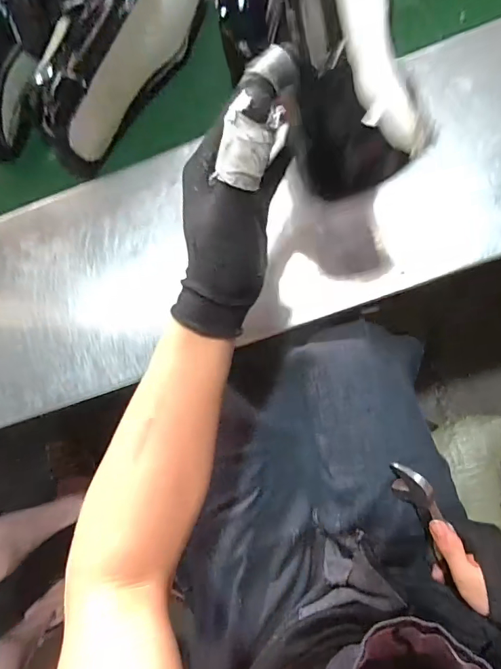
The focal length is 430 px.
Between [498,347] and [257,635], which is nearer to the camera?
[257,635]

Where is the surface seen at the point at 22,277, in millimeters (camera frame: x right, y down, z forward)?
(-248, -56, 516)

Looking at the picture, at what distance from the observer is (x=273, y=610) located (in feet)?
1.548

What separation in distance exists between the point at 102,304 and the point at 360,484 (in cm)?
34.1

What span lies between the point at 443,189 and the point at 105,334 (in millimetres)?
388

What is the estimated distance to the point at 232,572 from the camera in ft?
1.509

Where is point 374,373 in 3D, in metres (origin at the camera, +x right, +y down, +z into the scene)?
(0.131, 0.044, 0.437)

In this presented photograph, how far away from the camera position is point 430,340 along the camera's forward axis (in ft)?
3.577

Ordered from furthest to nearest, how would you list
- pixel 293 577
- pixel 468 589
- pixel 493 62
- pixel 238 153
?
pixel 293 577 → pixel 493 62 → pixel 468 589 → pixel 238 153

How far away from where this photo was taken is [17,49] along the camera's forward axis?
53.5 centimetres

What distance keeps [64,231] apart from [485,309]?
0.976 metres

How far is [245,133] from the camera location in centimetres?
23.4

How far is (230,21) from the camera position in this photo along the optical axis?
474 millimetres

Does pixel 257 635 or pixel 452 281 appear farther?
pixel 452 281

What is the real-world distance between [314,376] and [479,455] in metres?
0.314

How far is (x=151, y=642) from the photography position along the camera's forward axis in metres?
0.259

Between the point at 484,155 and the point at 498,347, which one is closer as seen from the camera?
the point at 484,155

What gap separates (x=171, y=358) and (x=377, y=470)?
0.865 ft

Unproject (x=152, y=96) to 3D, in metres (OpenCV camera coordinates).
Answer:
(-0.106, -0.261, 0.537)

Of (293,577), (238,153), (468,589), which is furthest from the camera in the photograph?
(293,577)

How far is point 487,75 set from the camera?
437 mm

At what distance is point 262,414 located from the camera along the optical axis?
1.571 feet

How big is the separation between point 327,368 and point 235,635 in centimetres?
32.1
